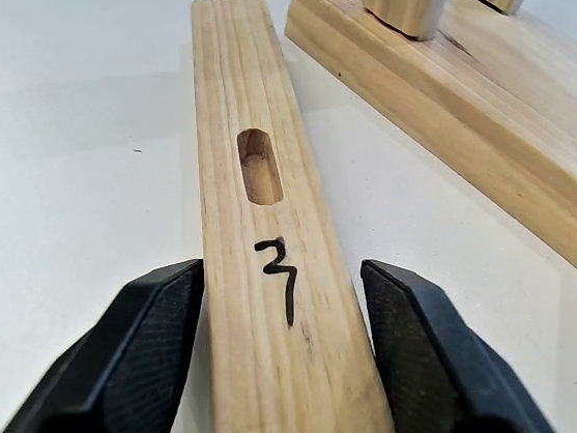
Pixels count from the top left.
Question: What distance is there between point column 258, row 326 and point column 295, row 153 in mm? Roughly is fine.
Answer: 64

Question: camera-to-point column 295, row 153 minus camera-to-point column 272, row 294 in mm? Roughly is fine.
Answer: 32

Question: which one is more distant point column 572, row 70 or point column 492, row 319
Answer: point column 572, row 70

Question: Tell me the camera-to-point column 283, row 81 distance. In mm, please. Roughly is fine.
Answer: 136

